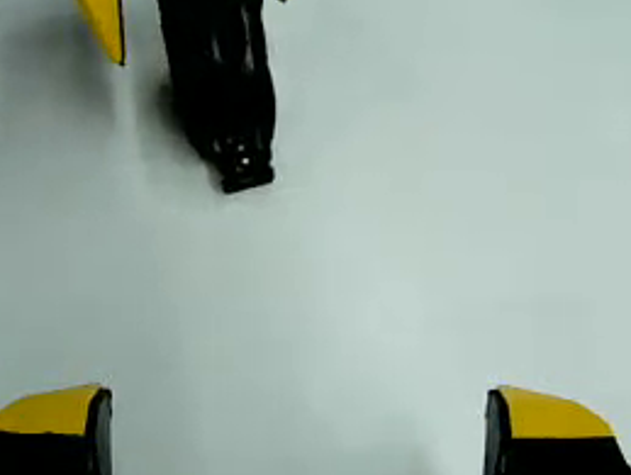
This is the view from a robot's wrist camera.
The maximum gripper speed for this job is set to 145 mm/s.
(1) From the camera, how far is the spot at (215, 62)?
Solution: about 8.5 inches
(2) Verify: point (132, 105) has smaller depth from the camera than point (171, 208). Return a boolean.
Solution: false
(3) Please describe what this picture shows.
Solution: The picture shows a plain pale surface with a glossy black object and part of a yellow item at the top, and two yellow and black gripper jaws at the bottom corners.
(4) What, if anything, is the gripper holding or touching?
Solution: The gripper does not appear to be holding anything.
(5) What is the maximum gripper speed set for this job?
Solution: 145 mm/s
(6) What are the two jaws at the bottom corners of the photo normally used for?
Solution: Gripping and picking up objects
